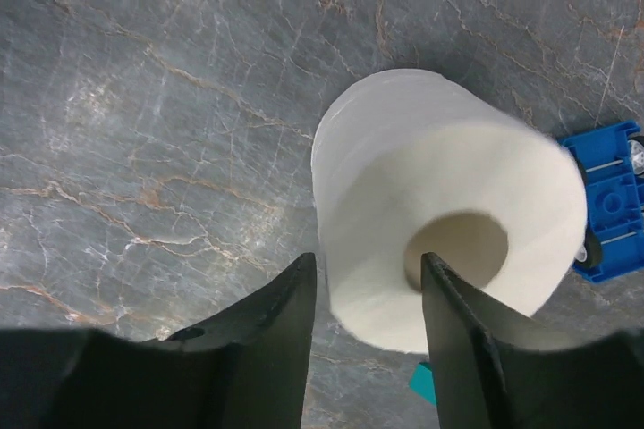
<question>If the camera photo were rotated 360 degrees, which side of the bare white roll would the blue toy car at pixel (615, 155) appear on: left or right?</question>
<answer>right</answer>
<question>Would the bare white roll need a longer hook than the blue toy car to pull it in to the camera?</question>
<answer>no</answer>
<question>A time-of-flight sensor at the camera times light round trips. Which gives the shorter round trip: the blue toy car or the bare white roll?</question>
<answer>the bare white roll</answer>
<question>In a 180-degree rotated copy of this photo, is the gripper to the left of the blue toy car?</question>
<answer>no</answer>
